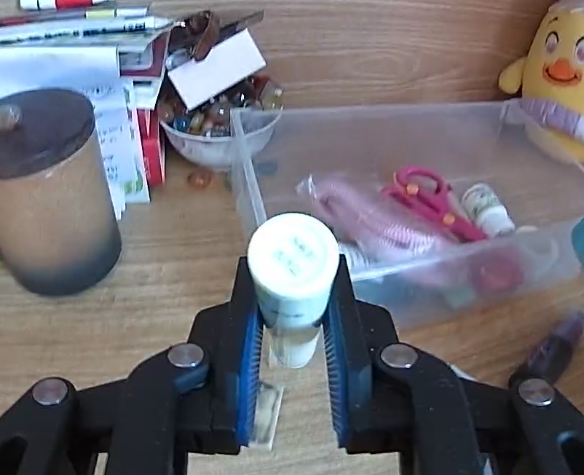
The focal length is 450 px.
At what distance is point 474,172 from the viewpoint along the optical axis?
0.41m

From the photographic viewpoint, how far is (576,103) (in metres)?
0.36

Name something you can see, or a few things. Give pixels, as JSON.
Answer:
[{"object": "clear bin", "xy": [550, 270]}]

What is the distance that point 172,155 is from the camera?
0.40 m

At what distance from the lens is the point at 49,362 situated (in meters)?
0.24

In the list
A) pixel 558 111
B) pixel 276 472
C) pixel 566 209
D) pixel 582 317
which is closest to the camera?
pixel 276 472

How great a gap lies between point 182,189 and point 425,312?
0.720 feet

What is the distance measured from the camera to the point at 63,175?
22.0 centimetres

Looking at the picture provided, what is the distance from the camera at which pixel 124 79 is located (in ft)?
0.90

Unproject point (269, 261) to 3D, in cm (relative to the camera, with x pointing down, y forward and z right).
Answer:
(0.5, 9.2, -0.5)

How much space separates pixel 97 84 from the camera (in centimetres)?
26.1

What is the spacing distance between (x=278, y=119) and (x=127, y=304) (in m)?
0.17

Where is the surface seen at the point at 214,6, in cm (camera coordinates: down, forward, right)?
(-20.5, 35.8, -7.1)

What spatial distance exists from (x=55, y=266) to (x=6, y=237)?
0.04m

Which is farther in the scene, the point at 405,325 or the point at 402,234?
the point at 405,325

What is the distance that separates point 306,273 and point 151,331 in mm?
208

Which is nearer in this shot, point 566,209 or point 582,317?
point 582,317

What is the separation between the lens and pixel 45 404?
6.4cm
